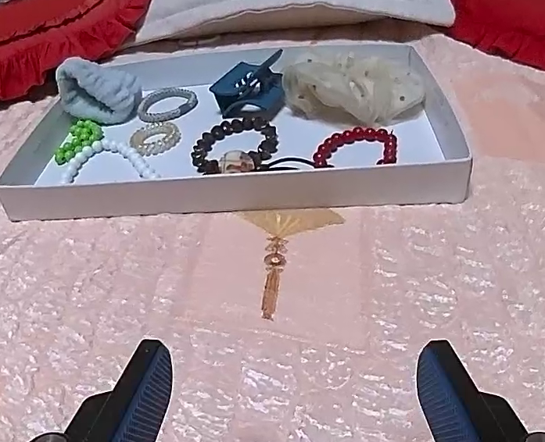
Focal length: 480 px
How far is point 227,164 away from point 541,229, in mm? Estimated: 211 millimeters.
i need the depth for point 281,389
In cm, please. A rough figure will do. It's about 21 centimeters away.
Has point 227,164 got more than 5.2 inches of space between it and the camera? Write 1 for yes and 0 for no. 1
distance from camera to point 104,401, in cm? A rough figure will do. 9 centimeters from the camera.
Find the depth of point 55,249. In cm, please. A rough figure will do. It's roughly 30 centimeters from the lens.
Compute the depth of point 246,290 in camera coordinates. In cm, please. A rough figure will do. 26 centimeters, roughly.
